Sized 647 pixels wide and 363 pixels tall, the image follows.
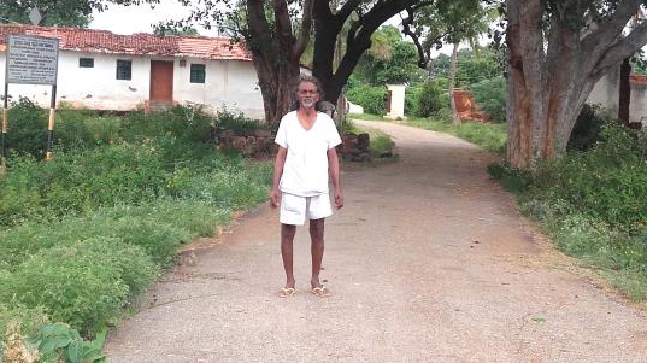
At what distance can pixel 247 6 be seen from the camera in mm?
17993

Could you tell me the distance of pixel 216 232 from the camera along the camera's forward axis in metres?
9.21

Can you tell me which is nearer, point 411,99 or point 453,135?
point 453,135

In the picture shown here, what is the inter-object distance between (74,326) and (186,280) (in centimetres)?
200

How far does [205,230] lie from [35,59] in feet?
16.1

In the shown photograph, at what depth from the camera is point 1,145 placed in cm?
1336

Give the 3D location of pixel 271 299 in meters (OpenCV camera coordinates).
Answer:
(-0.40, 0.91, 6.41)

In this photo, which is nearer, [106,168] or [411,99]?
[106,168]

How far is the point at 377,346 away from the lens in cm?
535

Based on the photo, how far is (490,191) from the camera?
14612 millimetres

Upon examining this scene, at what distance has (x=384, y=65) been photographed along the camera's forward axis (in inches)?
2054

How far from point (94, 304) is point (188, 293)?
1.46 meters

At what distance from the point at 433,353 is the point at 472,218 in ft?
20.0

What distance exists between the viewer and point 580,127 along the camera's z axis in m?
22.1

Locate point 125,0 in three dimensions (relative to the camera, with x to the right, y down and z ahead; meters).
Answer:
(-4.13, -3.78, 17.05)

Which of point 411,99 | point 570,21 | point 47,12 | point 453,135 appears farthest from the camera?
point 411,99

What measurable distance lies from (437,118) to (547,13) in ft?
98.1

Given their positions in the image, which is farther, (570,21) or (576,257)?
(570,21)

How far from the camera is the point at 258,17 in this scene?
17935mm

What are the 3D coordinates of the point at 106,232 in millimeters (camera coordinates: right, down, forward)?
(-1941, 454, 7318)

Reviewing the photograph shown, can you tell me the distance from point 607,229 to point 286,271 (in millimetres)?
4324

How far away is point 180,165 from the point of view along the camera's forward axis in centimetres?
1329

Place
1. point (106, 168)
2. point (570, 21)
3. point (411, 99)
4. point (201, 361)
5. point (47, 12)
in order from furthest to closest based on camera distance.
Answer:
point (411, 99) → point (47, 12) → point (570, 21) → point (106, 168) → point (201, 361)
